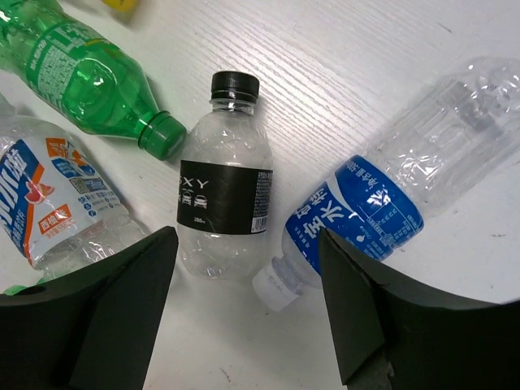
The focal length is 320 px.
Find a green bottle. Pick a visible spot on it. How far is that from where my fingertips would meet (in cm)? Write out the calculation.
Where the fingertips would meet: pixel (246, 235), depth ≈ 14.9 cm
Green bottle: pixel (75, 69), depth ≈ 19.6 cm
Forward = object depth - fingertip depth = 19.6 - 14.9 = 4.7 cm
Right of the fingertips ≈ -10.9 cm
Down from the fingertips ≈ -9.8 cm
Total distance = √(forward² + right² + down²) = √(4.7² + (-10.9)² + (-9.8)²) = 15.4 cm
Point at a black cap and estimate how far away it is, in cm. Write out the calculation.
Position in the image: (237, 85)
Opposite edges: (212, 84), (258, 88)
Size in the image = √((258 - 212)² + (88 - 84)²) = 46 px
Real size ≈ 3.0 cm
Depth = focal length · real size / size in the image = 320 · 3.0 / 46 = 20.9 cm
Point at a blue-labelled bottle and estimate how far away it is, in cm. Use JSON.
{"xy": [457, 132], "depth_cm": 23.3}
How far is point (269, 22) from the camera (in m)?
0.24
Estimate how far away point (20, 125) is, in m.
0.21
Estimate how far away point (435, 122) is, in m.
0.23
